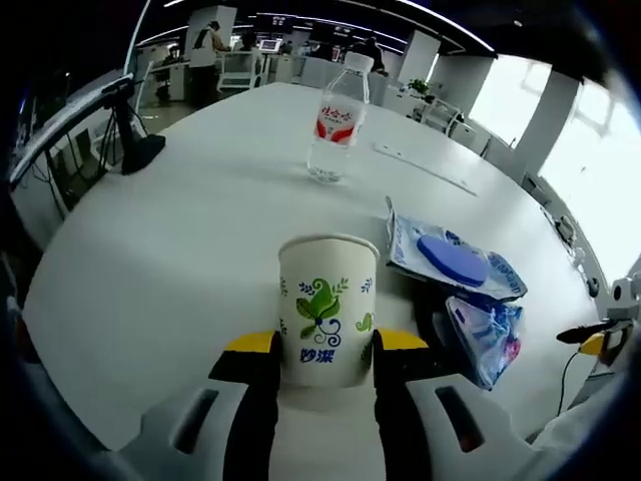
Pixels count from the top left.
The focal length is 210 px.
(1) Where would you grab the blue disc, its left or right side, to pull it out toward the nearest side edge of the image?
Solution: right
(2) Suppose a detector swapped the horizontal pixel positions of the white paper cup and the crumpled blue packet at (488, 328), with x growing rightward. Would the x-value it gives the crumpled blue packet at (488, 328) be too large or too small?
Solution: too small
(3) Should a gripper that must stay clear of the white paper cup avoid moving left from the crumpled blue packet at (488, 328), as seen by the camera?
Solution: yes
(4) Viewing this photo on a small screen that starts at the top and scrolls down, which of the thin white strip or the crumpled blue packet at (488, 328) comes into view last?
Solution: the crumpled blue packet
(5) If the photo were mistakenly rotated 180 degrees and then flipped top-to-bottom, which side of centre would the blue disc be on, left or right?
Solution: left
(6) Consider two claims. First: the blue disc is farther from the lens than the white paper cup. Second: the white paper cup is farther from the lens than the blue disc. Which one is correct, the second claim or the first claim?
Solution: the first claim
